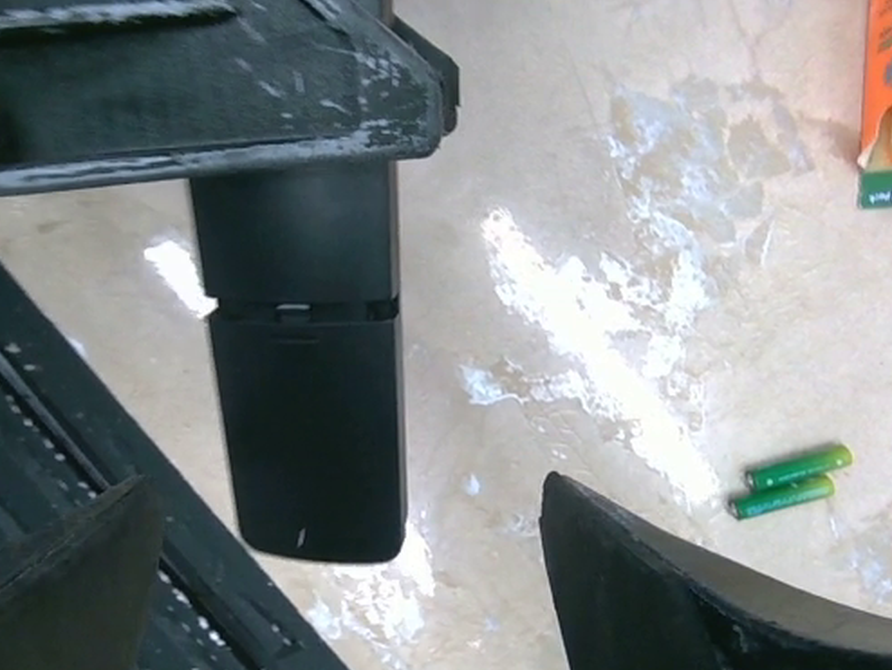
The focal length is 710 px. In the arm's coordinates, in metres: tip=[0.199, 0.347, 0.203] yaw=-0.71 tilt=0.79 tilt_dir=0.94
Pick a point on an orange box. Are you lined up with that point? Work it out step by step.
Orange box: pixel (889, 148)
Where the gripper would land if lowered straight down: (348, 490)
Offset right in the image ≈ 0.202 m
Offset up in the image ≈ 0.108 m
Image right, in the arm's axes = (cos(yaw), sin(yaw)) = (cos(-0.71), sin(-0.71)) = (0.758, -0.652)
Image up, in the arm's axes = (-sin(yaw), cos(yaw)) = (0.652, 0.758)
Move = offset right · image right + offset up · image up = 0.202 · (0.758, -0.652) + 0.108 · (0.652, 0.758) = (0.224, -0.050) m
New position = tip + move = (0.199, 0.347) + (0.224, -0.050) = (0.423, 0.297) m
Length of the move = √(0.224² + (-0.050)²) = 0.230 m
Lined up (within 0.02 m)? 0.230 ≥ 0.02, so no
